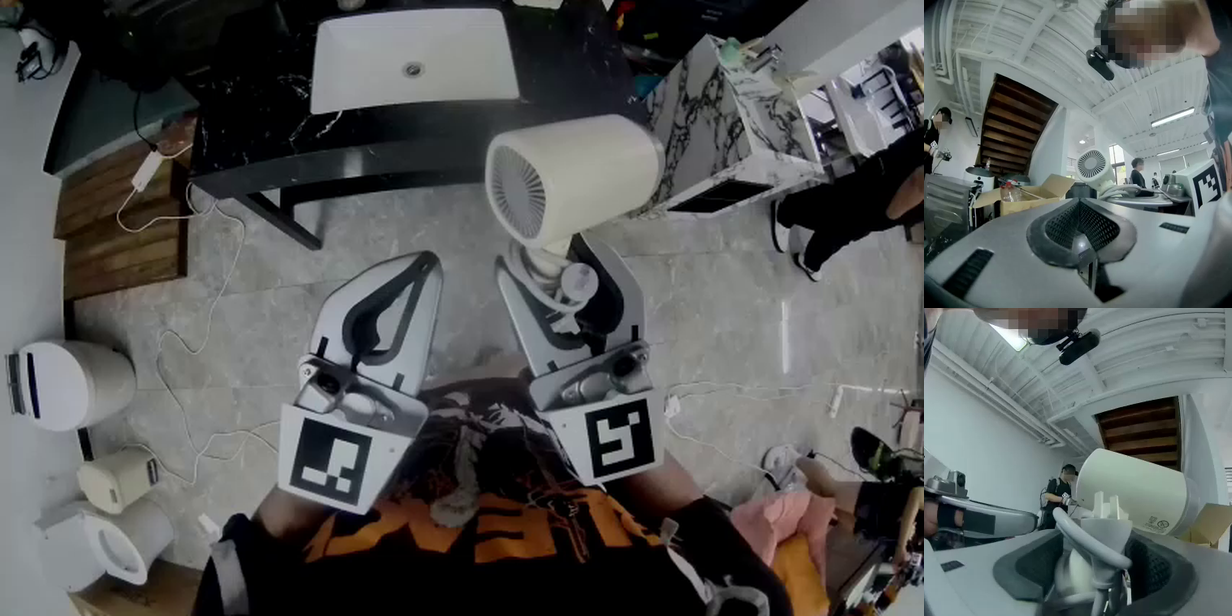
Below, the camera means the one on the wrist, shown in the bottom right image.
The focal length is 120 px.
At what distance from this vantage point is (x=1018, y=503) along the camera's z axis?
7.510ft

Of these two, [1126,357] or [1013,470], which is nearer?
[1126,357]

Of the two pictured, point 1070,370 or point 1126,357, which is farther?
point 1070,370

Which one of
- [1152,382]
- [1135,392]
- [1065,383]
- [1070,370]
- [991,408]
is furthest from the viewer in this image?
[991,408]

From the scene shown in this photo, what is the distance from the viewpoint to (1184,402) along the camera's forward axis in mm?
1319

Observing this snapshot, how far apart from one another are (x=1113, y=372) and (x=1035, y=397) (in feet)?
4.461

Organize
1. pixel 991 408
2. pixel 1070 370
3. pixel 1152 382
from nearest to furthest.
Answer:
pixel 1152 382, pixel 1070 370, pixel 991 408

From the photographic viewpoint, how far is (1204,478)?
2.759 ft

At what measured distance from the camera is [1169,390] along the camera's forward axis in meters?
1.106

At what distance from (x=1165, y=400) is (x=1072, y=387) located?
1.381 metres

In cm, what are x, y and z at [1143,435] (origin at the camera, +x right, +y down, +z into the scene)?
(104.3, -43.8, 180.3)

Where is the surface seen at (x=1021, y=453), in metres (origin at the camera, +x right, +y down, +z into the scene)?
(-1.143, -0.187, 2.451)

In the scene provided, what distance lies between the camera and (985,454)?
1.956 m

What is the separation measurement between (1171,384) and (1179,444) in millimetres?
925

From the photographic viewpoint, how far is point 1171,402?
4.380ft

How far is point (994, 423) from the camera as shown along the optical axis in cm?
208.5

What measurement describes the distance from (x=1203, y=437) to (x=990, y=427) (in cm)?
309.2

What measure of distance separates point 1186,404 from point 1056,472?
2907mm

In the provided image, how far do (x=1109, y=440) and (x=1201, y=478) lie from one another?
1.544 meters

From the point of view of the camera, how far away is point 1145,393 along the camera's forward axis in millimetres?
1269

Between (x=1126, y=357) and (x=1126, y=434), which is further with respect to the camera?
(x=1126, y=434)

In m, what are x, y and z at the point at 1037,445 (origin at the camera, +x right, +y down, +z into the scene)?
(-0.903, -0.362, 2.712)

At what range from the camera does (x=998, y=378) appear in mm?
1713
